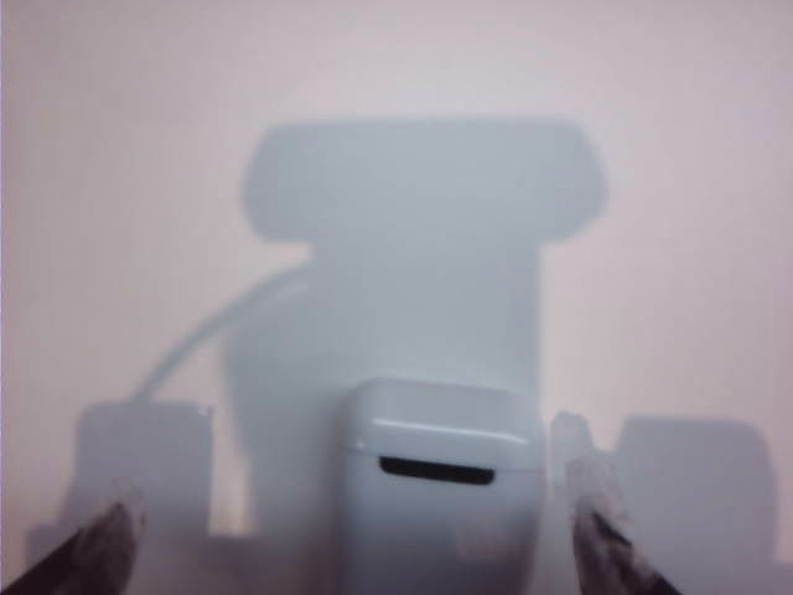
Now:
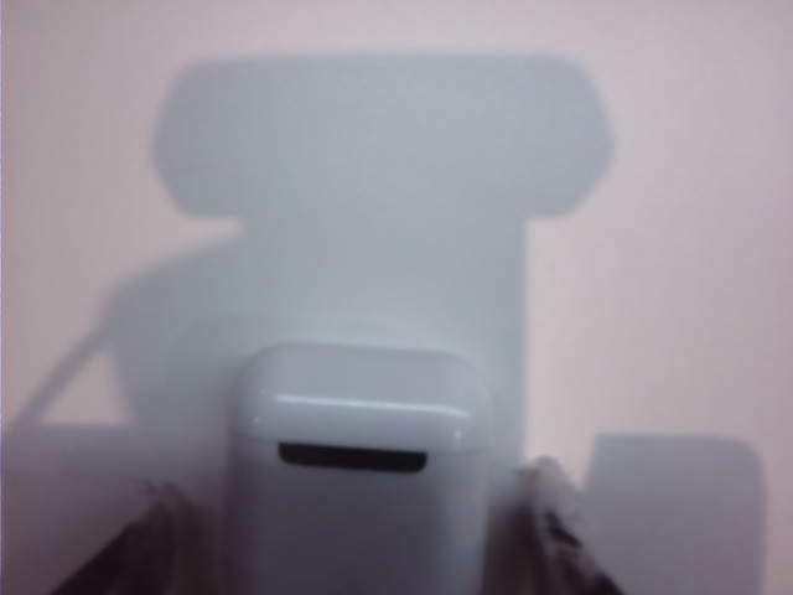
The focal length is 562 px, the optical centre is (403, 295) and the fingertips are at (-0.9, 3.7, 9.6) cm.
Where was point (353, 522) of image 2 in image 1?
[437, 522]
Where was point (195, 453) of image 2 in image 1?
[302, 468]
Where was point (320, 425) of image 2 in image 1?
[412, 444]
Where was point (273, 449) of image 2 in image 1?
[375, 461]
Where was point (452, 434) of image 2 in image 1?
[513, 455]
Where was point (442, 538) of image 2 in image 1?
[507, 538]
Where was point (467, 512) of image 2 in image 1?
[528, 517]
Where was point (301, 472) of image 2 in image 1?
[398, 481]
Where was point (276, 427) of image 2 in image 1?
[378, 444]
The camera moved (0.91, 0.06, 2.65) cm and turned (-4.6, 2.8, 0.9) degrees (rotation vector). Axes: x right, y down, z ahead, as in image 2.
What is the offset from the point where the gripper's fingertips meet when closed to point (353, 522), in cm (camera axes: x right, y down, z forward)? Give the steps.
Same point in image 1: (437, 522)
Lens distortion: small
With the camera's turn undone = (437, 522) rotated by (4.6, -2.8, -0.9) degrees = (412, 470)
Parallax in x = 412 − 353 = 59 px
Pixels from centre = 412 − 403 = 9 px
Depth = (focal length × move right − pixels from centre × move ahead) ÷ parallax = (562 × 0.91 − 9 × 2.65) ÷ 59 = (511.42 − 23.85) ÷ 59 = 487.57 ÷ 59 = 8.3 cm
Right of the camera = (x − centre x) × depth ÷ focal length = (353 − 403) × 8.3 ÷ 562 = -0.7 cm
Down from the camera = (y − centre y) × depth ÷ focal length = (522 − 295) × 8.3 ÷ 562 = 3.4 cm
From the fingertips = (right, down, depth) − fingertips = (-0.7, 3.4, 8.3) − (-0.9, 3.7, 9.6) = (0.2, -0.3, -1.3) cm
Would closing now pinch that exact spot? maybe
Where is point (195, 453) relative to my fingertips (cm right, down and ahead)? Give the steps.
Same point in image 1: (302, 468)
Lens distortion: small
With the camera's turn undone = (302, 468) rotated by (4.6, -2.8, -0.9) degrees = (278, 423)
Parallax in x = 278 − 195 = 83 px
Pixels from centre = 278 − 403 = -125 px
Depth = (focal length × move right − pixels from centre × move ahead) ÷ parallax = (562 × 0.91 − (-125) × 2.65) ÷ 83 = (511.42 − (-331.25)) ÷ 83 = 842.67 ÷ 83 = 10.2 cm
Right of the camera = (x − centre x) × depth ÷ focal length = (195 − 403) × 10.2 ÷ 562 = -3.8 cm
Down from the camera = (y − centre y) × depth ÷ focal length = (453 − 295) × 10.2 ÷ 562 = 2.9 cm
From the fingertips = (right, down, depth) − fingertips = (-3.8, 2.9, 10.2) − (-0.9, 3.7, 9.6) = (-2.9, -0.8, 0.6) cm
Would closing now pinch that exact spot? maybe
